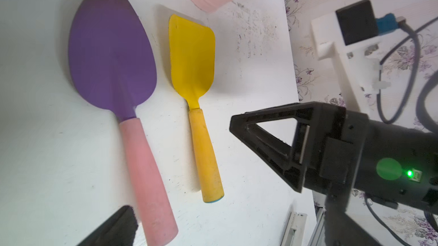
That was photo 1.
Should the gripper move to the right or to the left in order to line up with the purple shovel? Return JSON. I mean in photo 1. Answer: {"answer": "left"}
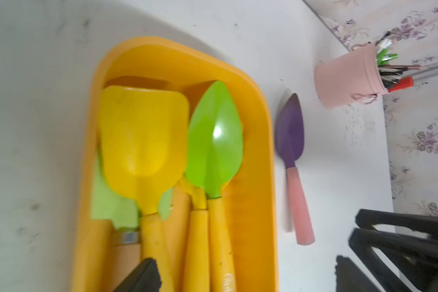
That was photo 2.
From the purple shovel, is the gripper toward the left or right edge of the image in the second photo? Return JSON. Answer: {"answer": "left"}
